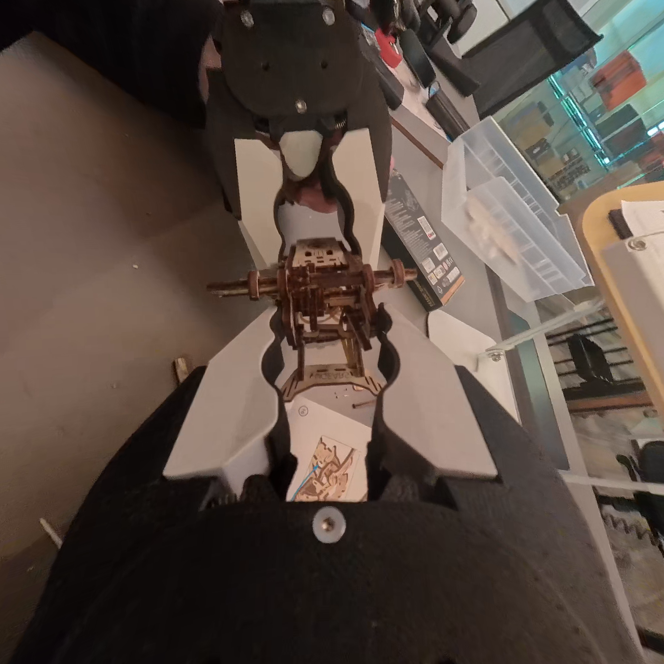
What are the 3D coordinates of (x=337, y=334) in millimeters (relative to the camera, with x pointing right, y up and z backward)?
(3, -1, -143)

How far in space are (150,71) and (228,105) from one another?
111 mm

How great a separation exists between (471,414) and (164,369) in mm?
162

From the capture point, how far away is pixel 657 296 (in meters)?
0.192

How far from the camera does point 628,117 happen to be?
3.673 metres

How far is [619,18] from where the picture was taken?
126.43 inches

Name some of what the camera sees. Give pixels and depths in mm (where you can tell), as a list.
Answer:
- printed sheet (326, 463): 182 mm
- black box (420, 251): 333 mm
- clear plastic bin (503, 222)
- model (323, 287): 126 mm

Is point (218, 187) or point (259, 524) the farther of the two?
point (218, 187)

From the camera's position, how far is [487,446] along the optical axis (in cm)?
6.7

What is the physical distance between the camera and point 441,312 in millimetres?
357

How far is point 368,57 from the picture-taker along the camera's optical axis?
1.484 ft

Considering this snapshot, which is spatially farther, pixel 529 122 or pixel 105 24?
pixel 529 122

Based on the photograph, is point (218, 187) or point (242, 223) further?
point (218, 187)

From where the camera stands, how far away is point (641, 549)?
209.1 cm

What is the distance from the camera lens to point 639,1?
3105 millimetres

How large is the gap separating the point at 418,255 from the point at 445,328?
0.322 ft

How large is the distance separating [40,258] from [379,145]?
0.642 ft

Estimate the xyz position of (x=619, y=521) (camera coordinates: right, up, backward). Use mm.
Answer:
(1121, -740, -1087)
